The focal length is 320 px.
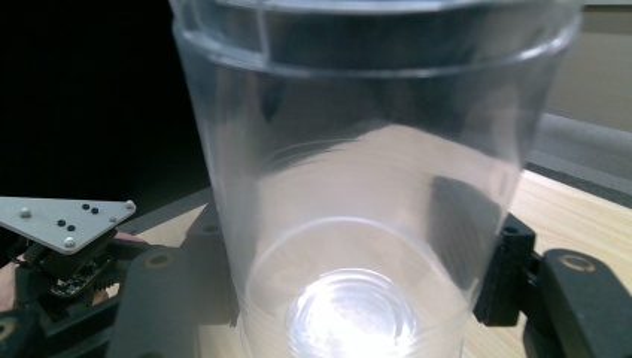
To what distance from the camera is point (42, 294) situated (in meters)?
0.227

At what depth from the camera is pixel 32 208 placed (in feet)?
0.712

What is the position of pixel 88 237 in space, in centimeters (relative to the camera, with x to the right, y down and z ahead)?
(-15.6, 4.0, 22.2)

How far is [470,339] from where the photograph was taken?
28.3cm

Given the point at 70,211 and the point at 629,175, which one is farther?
the point at 629,175

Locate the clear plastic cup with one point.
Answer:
(358,224)

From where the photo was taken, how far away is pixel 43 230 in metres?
0.211

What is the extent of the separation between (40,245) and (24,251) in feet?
0.042

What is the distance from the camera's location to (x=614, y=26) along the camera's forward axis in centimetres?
111.5

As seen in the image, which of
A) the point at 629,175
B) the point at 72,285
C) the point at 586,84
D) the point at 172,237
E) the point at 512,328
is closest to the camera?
the point at 72,285

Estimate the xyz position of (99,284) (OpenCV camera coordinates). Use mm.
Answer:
(-173, 84, 258)

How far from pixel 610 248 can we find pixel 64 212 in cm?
50.0

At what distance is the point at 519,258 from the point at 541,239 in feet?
1.166

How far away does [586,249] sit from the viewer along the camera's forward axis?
1.110 ft

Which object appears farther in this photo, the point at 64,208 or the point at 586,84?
the point at 586,84

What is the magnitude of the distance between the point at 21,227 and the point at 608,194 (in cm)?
198.3

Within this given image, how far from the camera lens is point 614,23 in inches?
43.78

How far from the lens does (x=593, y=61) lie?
1195 mm
